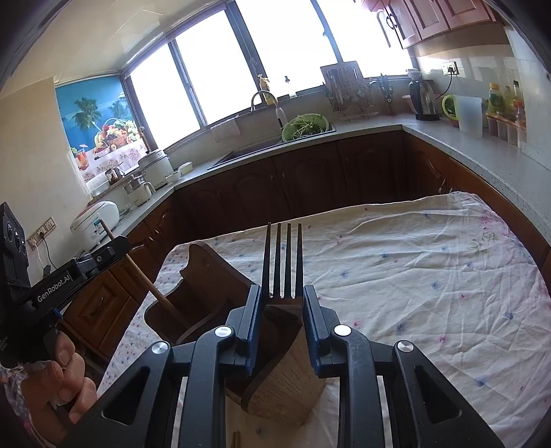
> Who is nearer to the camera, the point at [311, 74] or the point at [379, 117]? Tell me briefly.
I'd say the point at [379, 117].
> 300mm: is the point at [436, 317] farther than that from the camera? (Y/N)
N.
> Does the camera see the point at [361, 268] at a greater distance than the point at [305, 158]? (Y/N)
N.
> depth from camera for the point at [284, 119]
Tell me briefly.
I'd estimate 1331mm.
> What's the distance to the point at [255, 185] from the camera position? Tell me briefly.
Around 1217mm.
